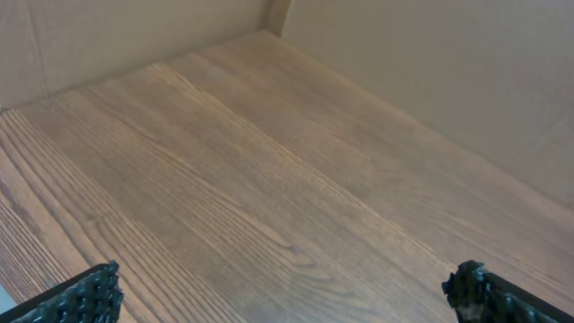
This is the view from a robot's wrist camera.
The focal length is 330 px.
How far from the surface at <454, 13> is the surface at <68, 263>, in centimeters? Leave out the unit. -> 80.4
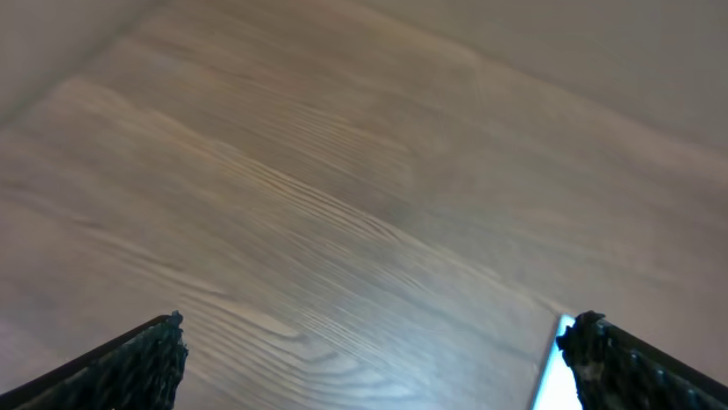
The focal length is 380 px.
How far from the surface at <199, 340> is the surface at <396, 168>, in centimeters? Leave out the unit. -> 30.9
